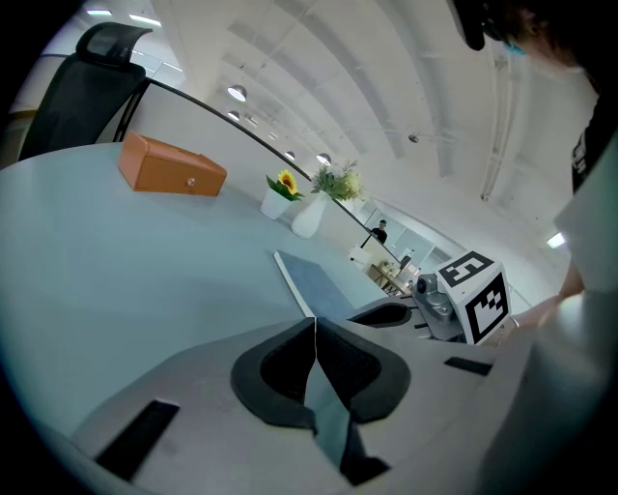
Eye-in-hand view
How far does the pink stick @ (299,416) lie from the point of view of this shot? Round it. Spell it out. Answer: Not in the image
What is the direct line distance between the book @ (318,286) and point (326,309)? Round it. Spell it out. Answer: Six centimetres
